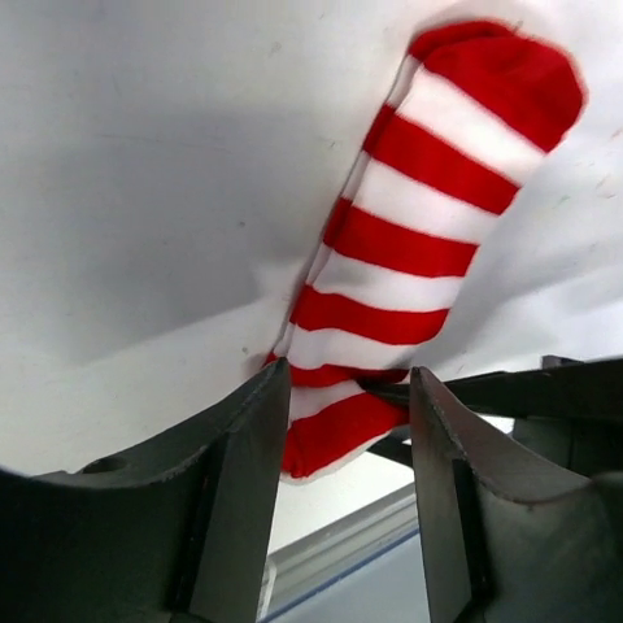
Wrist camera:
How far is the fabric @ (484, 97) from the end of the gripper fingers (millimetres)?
~97 mm.
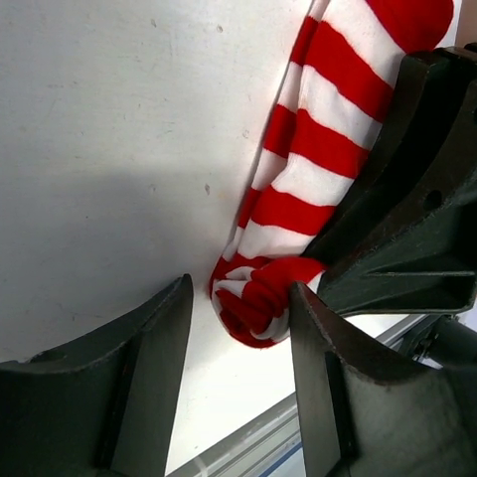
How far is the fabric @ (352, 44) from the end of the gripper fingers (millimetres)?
~100 mm.
